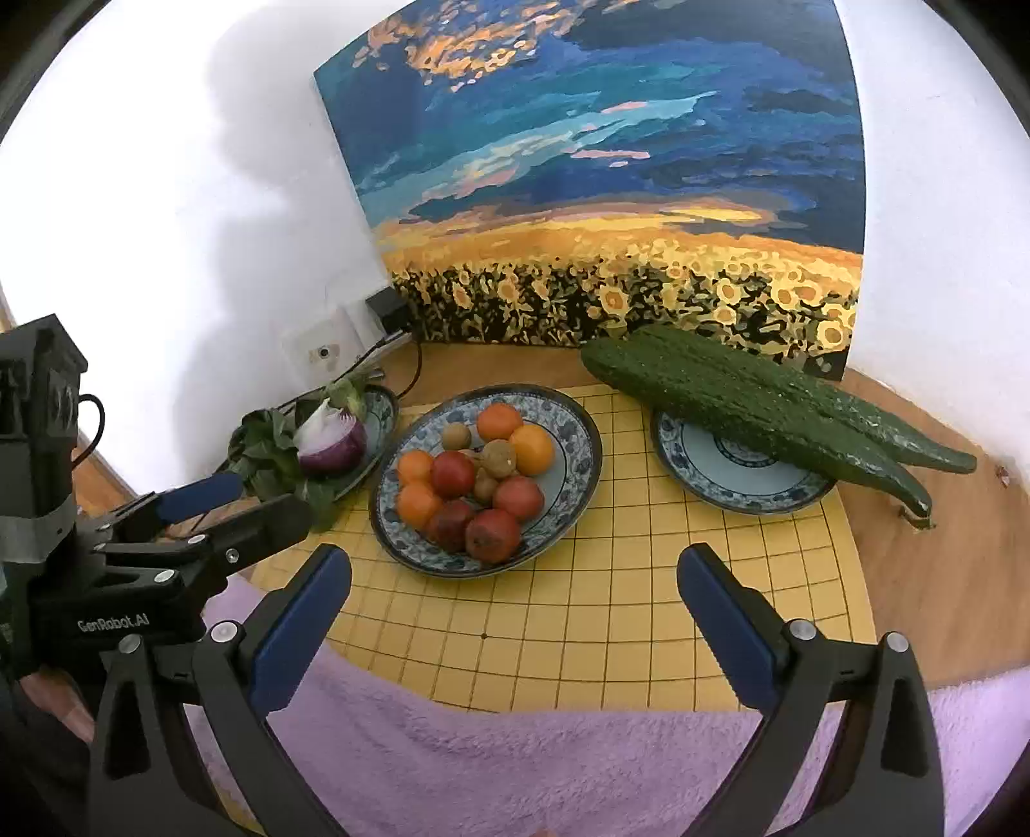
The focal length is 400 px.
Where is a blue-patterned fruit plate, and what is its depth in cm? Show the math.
Position in the image: (566, 483)
Edge pixels: (376, 536), (595, 427)
Size in the image = √((595 - 376)² + (536 - 427)²) = 245 px
Real size ≈ 17.4 cm
Depth = focal length · real size / size in the image = 400 · 17.4 / 245 = 28.4 cm
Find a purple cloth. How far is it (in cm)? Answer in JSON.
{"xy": [394, 762], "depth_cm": 15.0}
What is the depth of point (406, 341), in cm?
52.0
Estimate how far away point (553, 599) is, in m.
0.216
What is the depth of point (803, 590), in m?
0.167
